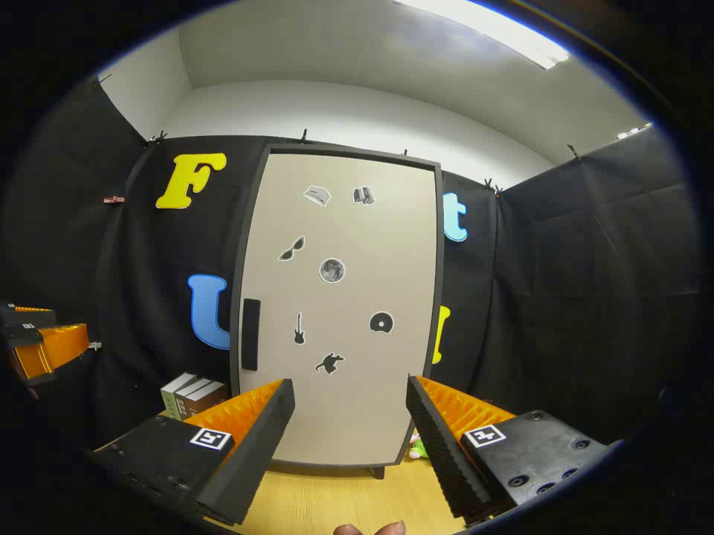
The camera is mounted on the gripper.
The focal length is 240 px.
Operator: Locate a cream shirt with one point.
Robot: No cream shirt visible.
Operator: What's the as-the-crow-flies distance from the point at (x=196, y=285) to the black vertical handle at (x=250, y=334)? Report lengths in centimeters.
Robot: 56.3
Operator: For the point at (x=529, y=252) and the point at (x=248, y=241), whose distance to the camera is larger?
Robot: point at (x=529, y=252)
Operator: What's nearer the camera in this picture, the point at (x=426, y=373) or the point at (x=469, y=349)?
Robot: point at (x=426, y=373)
